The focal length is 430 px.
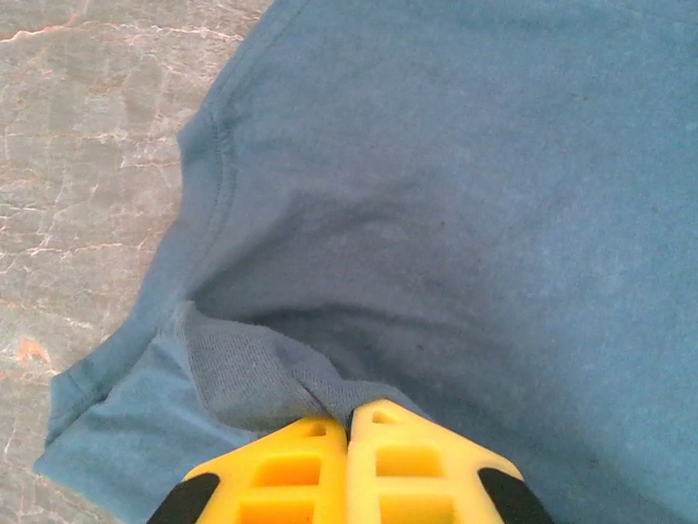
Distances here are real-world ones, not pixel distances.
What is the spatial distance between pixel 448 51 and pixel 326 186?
0.085m

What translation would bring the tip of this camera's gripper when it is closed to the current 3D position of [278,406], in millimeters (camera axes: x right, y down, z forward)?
(-15, -4, -1)

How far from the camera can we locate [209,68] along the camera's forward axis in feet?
0.714

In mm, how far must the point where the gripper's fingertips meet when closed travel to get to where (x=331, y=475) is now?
29

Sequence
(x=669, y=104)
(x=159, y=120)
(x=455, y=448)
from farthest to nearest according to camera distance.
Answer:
(x=159, y=120), (x=669, y=104), (x=455, y=448)

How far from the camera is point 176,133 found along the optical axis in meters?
0.220

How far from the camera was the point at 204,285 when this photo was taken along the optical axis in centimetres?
21.1

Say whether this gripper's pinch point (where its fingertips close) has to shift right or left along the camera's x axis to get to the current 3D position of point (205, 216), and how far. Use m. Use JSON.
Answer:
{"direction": "left", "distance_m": 0.070}

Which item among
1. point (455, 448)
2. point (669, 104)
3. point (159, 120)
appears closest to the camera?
point (455, 448)

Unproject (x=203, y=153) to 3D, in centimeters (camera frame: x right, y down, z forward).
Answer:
(-7.1, -5.6, 21.8)

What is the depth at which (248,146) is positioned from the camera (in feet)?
0.699

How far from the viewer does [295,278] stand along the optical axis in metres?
0.208

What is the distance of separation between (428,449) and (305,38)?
0.661 feet

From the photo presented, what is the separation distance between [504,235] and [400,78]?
0.292ft

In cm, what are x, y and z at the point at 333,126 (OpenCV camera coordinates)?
(-0.5, -6.7, 20.8)

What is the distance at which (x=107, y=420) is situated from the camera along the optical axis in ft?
0.696

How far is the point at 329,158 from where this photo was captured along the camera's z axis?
20.7cm

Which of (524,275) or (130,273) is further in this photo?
(130,273)

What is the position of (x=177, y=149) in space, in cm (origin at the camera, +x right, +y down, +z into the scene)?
(-8.6, -5.9, 22.0)

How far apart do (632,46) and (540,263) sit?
10.5 centimetres

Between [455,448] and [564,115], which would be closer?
[455,448]

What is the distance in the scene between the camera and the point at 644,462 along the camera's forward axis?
18.9 cm

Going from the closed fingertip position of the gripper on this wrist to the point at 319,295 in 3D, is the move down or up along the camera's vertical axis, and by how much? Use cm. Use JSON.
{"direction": "up", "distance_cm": 1.9}

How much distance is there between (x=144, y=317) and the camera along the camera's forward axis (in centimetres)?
21.6

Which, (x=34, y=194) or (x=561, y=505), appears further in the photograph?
(x=34, y=194)

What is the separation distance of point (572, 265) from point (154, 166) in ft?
0.690

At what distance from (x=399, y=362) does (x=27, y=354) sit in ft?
0.662
